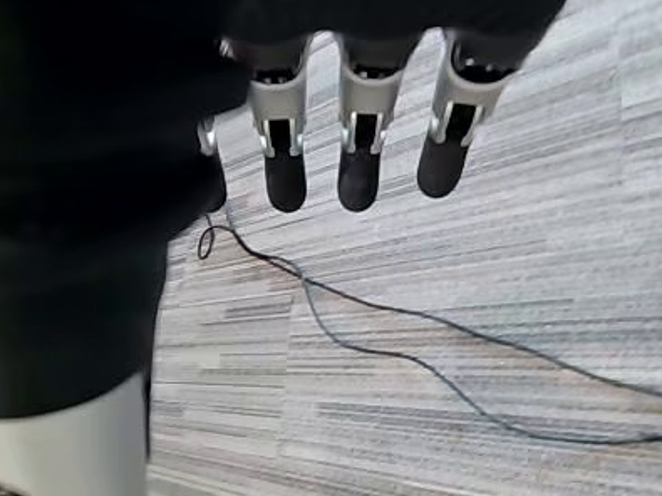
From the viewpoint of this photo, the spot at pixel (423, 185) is 7.6 inches away.
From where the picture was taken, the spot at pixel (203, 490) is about 36.7 inches away.
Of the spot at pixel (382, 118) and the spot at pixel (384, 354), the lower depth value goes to the spot at pixel (382, 118).
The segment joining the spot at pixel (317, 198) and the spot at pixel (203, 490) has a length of 23.1 inches.
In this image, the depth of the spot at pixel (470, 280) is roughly 29.0 inches.
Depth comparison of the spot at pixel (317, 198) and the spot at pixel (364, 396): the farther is the spot at pixel (317, 198).
